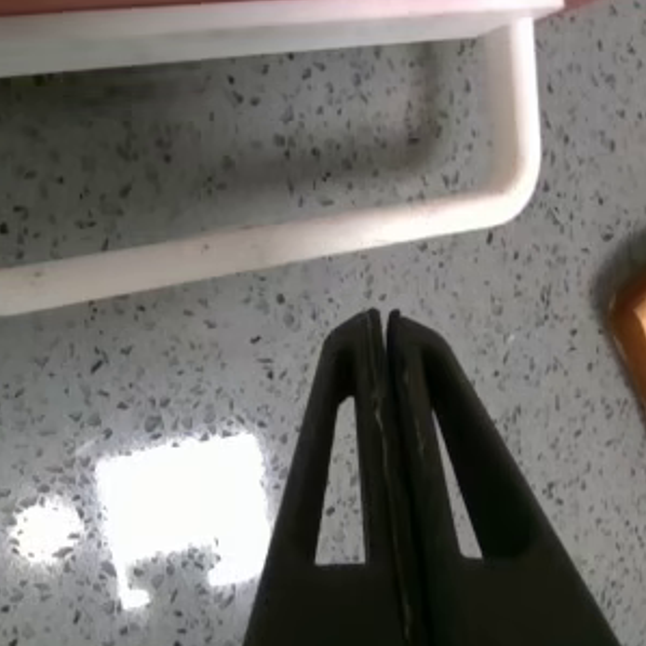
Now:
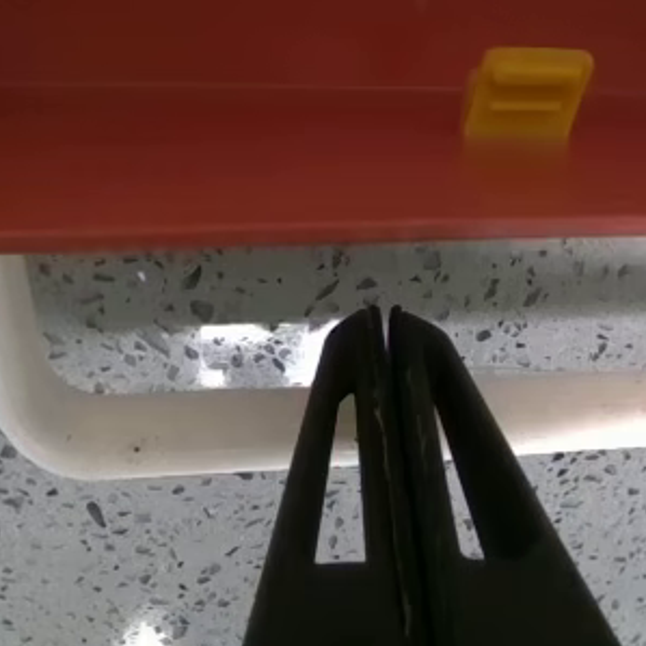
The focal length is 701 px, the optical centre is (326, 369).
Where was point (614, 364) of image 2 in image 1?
hidden
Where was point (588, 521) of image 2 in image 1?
hidden
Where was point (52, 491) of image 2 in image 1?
out of view
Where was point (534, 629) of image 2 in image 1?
on the gripper
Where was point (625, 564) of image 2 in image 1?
out of view
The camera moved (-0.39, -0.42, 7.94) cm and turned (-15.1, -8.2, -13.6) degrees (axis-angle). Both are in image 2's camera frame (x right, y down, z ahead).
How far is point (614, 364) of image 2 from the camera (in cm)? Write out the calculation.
Match in image 1: hidden, so can't triangulate
Estimated depth ≈ 16.1 cm
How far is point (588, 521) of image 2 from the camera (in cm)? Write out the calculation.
Match in image 1: hidden, so can't triangulate
Estimated depth ≈ 18.5 cm
